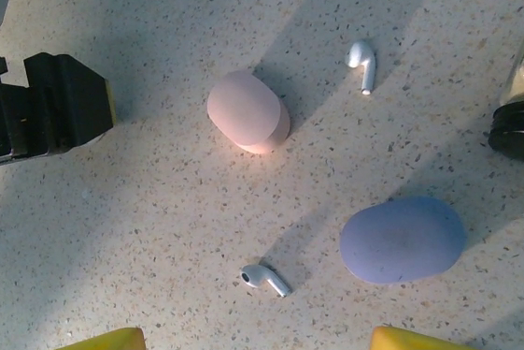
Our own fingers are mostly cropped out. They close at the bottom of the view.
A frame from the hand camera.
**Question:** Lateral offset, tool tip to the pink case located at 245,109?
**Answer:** 0.6 centimetres to the left

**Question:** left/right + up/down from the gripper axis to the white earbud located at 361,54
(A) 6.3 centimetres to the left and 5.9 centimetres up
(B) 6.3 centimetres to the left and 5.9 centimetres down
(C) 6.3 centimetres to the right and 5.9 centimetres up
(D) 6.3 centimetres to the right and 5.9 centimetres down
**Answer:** C

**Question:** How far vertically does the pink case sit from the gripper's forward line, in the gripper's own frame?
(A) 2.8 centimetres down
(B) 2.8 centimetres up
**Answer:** B

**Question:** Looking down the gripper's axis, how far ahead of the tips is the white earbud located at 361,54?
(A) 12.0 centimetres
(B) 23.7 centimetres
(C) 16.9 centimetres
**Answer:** C

